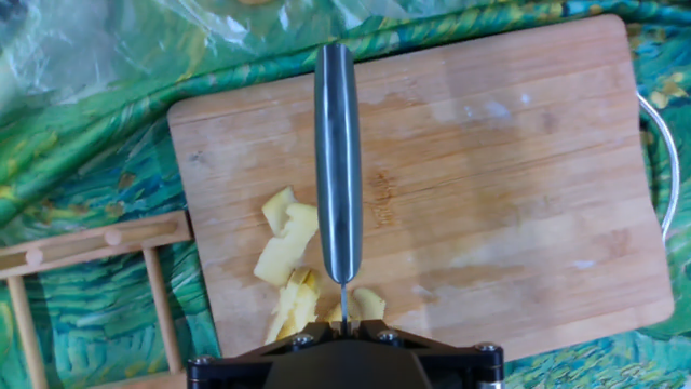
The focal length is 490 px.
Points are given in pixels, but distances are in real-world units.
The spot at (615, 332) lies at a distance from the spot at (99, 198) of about thirty-eight centimetres.
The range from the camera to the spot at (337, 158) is sixteen centimetres.
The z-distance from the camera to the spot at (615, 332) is thirty-six centimetres.
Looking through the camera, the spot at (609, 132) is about thirty-five centimetres away.
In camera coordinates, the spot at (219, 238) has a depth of thirty-four centimetres.
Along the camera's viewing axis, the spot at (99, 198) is thirty-five centimetres out.
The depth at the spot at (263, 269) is thirty-four centimetres.
